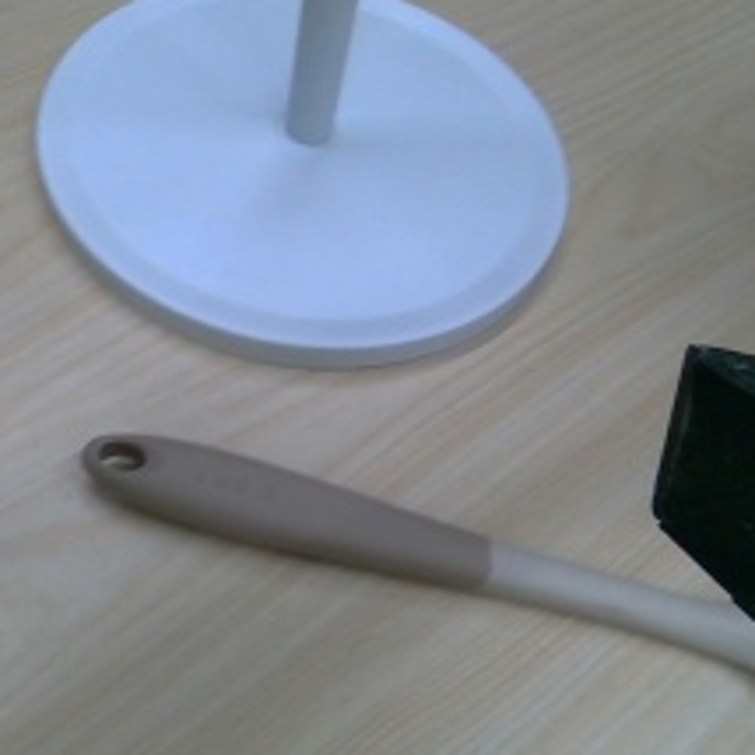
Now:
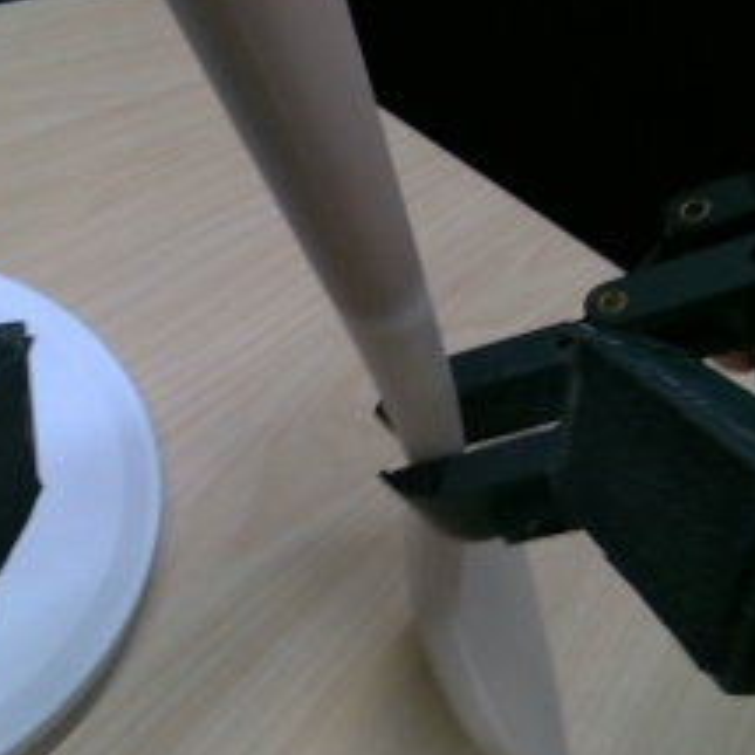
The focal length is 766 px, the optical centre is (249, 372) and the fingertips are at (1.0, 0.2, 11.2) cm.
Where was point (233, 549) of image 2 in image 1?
[624, 232]
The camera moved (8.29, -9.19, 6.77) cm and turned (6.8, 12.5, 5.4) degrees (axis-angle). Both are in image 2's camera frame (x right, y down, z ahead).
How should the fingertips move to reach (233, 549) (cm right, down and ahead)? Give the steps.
Match in image 1: (624, 232)
Lens distortion: small
With the camera's turn undone = (624, 232) rotated by (-6.8, -12.5, -5.4) degrees = (421, 307)
Shift in y = 307 - 549 = -242 px
Pixels from centre = 307 - 372 = -65 px
Depth = (focal length * move down - pixels from centre * move ahead) / shift = (766 * (-9.19) - (-65) * 6.77) / (-242) = (-7039.54 - (-440.05)) / (-242) = -6599.49 / (-242) = 27.3 cm
Right of the camera = (x - centre x) * depth / focal length = (233 - 249) * 27.3 / 766 = -0.6 cm
Down from the camera = (y - centre y) * depth / focal length = (549 - 372) * 27.3 / 766 = 6.3 cm
Offset = (right, down, depth) - fingertips = (-0.6, 6.3, 27.3) - (1.0, 0.2, 11.2) = (-1.6, 6.1, 16.1) cm
Between the fingers? no
